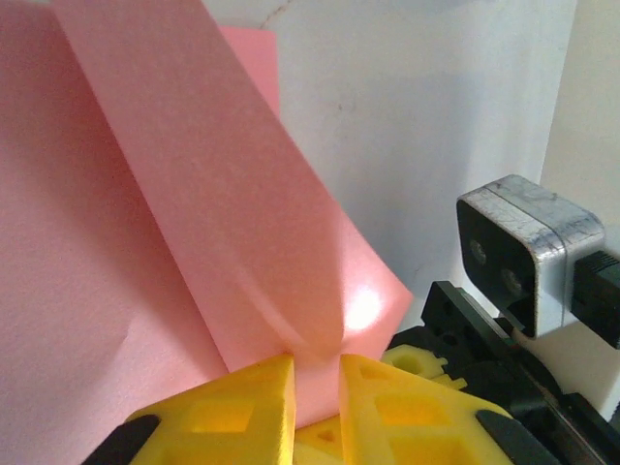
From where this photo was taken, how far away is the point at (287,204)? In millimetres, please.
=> 87
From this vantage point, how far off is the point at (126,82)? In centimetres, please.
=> 7.2
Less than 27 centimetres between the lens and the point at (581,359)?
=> yes
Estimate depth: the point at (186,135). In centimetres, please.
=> 7.7
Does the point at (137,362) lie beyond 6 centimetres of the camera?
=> yes
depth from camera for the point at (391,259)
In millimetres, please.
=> 200
